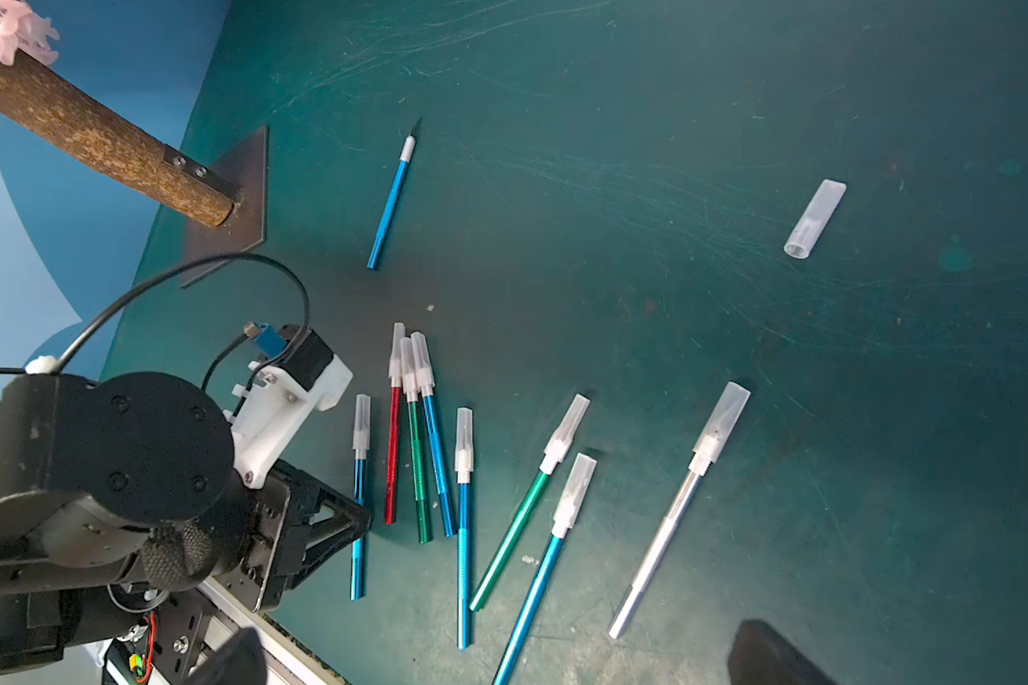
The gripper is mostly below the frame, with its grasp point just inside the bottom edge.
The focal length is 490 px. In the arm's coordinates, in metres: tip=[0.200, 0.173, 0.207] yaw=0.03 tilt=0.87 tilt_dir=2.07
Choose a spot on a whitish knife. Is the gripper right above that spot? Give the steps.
Whitish knife: pixel (672, 517)
Where the gripper would land: (665, 587)
Offset right in the picture ≈ 0.007 m
Offset up in the picture ≈ 0.034 m
Picture right, in the arm's axes = (cos(yaw), sin(yaw)) = (cos(0.03), sin(0.03)) = (1.000, 0.030)
Picture up, in the arm's axes = (-sin(yaw), cos(yaw)) = (-0.030, 1.000)
Move = offset right × picture right + offset up × picture up = 0.007 × (1.000, 0.030) + 0.034 × (-0.030, 1.000) = (0.006, 0.034) m
Target = tip + move = (0.200, 0.173) + (0.006, 0.034) = (0.206, 0.207) m
Length of the move = √(0.006² + 0.034²) = 0.035 m
Lined up (within 0.02 m)? 0.035 ≥ 0.02, so no
